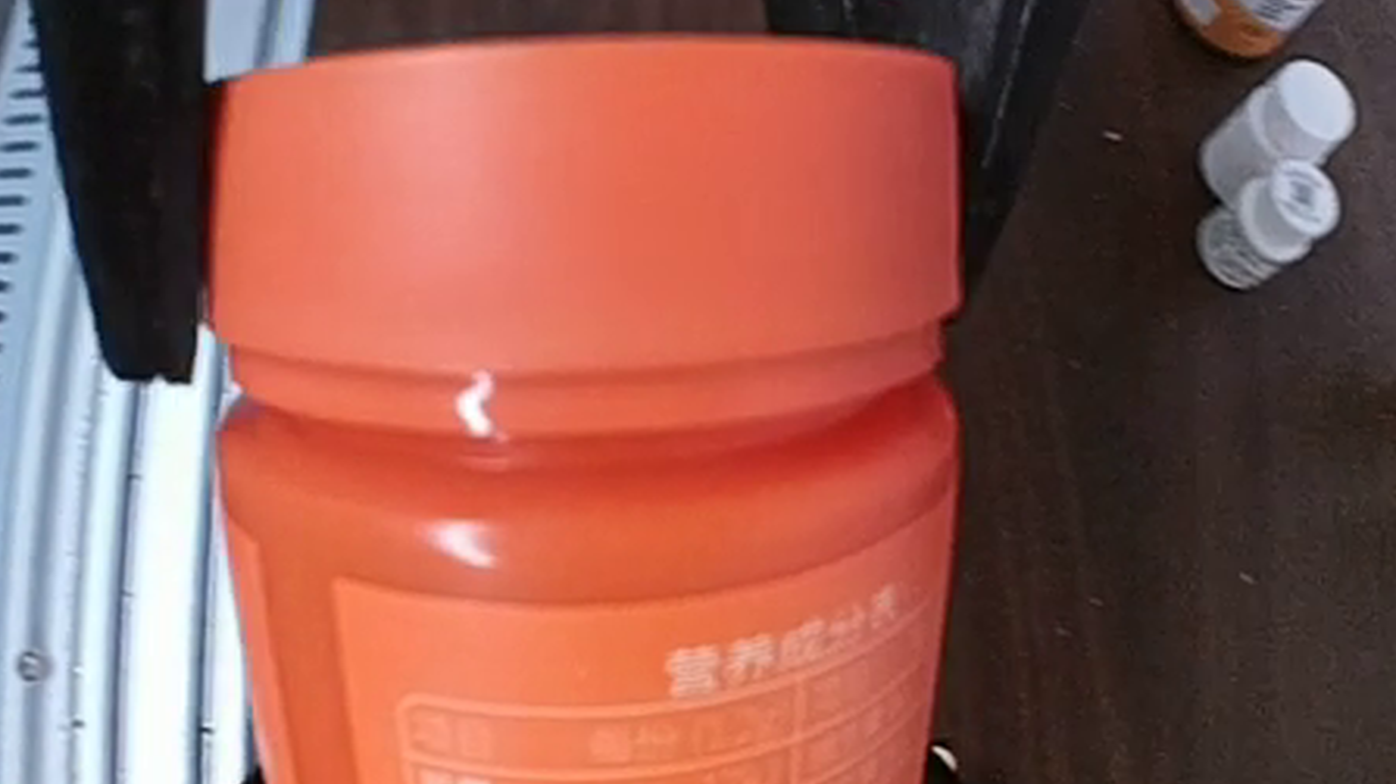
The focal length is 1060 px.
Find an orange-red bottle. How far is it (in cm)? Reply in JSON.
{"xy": [594, 441], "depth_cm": 5.2}
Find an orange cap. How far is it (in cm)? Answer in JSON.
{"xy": [629, 232], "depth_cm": 5.1}
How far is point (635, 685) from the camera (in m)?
0.051
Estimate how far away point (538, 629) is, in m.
0.051
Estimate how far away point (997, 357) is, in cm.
32.0
